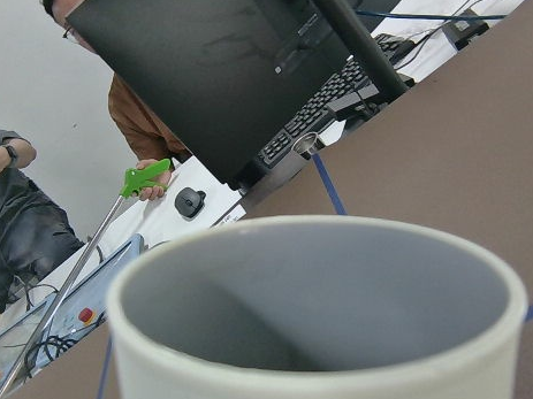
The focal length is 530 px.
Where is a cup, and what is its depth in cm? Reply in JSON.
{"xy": [299, 352], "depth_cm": 15.8}
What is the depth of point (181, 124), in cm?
75.6
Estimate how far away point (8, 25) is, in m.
2.370
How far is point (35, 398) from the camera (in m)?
0.827
